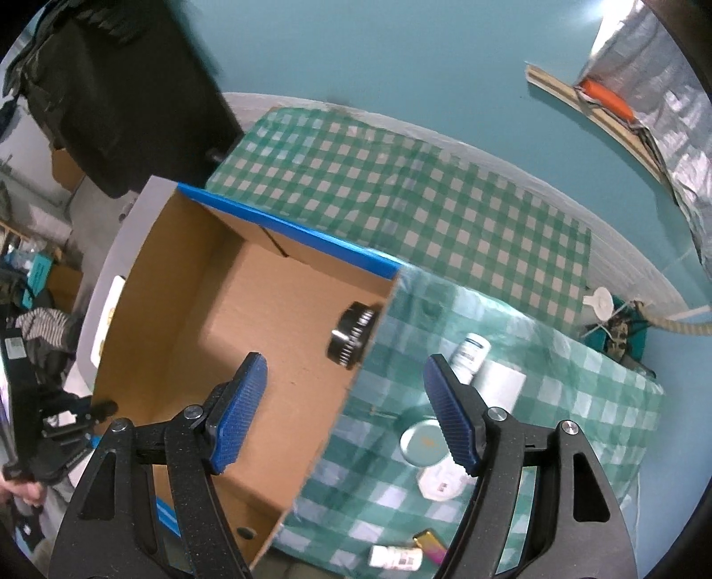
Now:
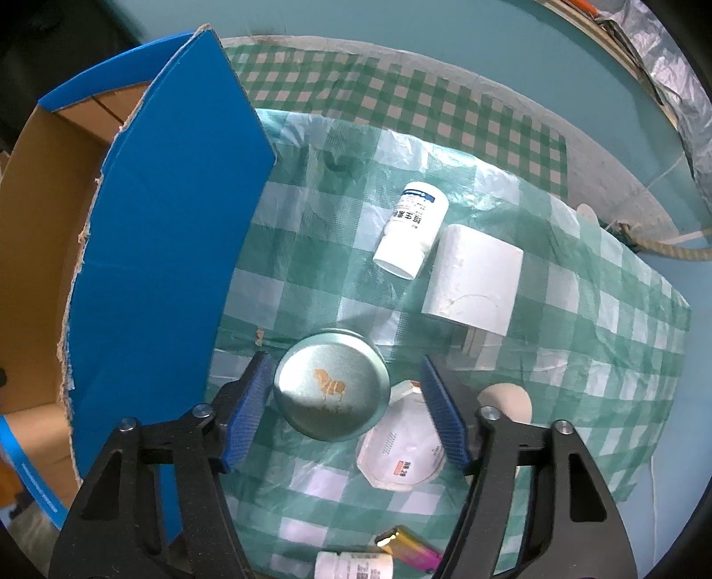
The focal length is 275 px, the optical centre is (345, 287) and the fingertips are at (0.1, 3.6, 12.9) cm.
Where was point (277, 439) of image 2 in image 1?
[369, 468]
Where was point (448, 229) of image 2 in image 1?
[487, 363]
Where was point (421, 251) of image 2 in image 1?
[471, 375]
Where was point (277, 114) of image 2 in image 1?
[391, 261]
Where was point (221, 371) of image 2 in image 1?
[342, 428]
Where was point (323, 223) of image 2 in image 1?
[418, 349]
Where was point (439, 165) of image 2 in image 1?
[489, 316]
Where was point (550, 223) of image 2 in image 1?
[549, 350]
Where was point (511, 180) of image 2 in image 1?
[529, 323]
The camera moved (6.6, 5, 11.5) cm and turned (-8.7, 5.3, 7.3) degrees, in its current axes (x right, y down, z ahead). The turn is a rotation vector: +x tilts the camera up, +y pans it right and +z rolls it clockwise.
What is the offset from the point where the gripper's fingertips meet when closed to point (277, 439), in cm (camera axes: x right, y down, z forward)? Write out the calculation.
In image 1: (369, 468)
Lens distortion: too large to triangulate
Estimated depth ≈ 15.0 cm
Right of the camera ≈ -4.3 cm
Down from the camera ≈ 9.5 cm
From the fingertips = (right, down, depth) - fingertips = (-4.3, 9.5, 15.0) - (0.1, 3.6, 12.9) = (-4.4, 5.9, 2.1) cm
If I closed now, would that point be between the fingertips? no
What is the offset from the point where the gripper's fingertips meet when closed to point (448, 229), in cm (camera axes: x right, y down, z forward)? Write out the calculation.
In image 1: (487, 363)
Lens distortion: too large to triangulate
Estimated depth ≈ 13.6 cm
Right of the camera ≈ 5.5 cm
Down from the camera ≈ -3.1 cm
From the fingertips = (right, down, depth) - fingertips = (5.5, -3.1, 13.6) - (0.1, 3.6, 12.9) = (5.4, -6.7, 0.7) cm
If I closed now, would that point be between the fingertips? no
